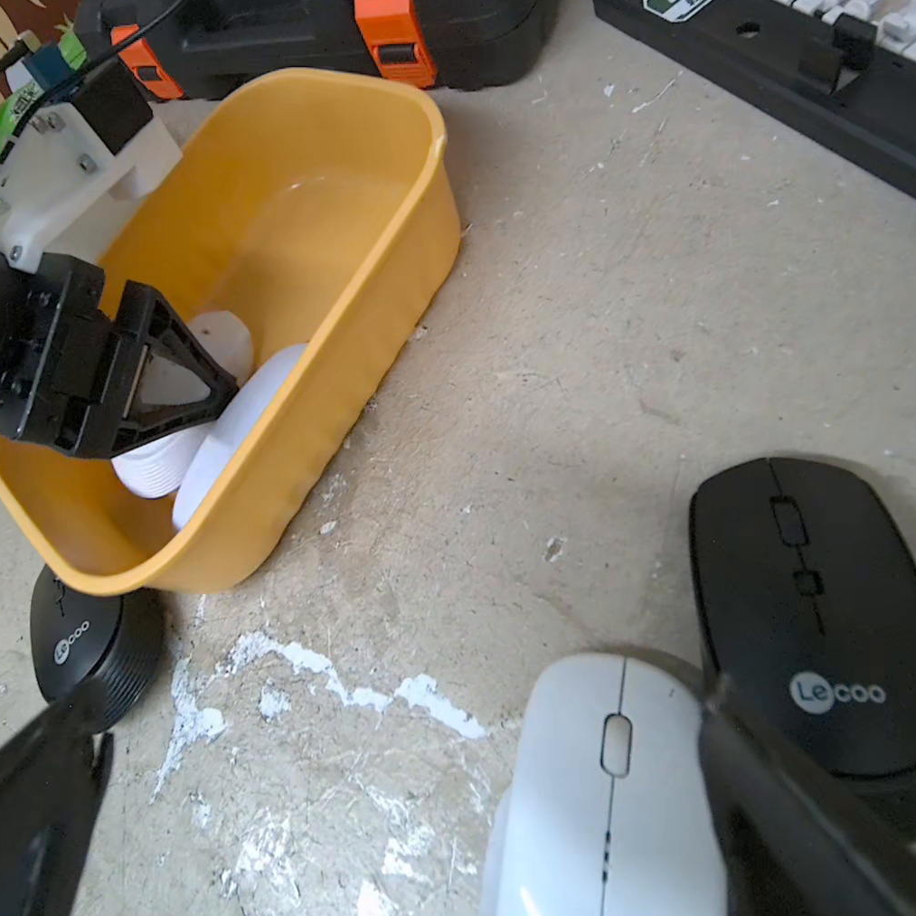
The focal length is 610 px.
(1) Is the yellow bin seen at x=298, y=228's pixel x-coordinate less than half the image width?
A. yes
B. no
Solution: A. yes
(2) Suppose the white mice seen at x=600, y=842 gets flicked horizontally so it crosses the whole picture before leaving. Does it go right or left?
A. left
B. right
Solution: A. left
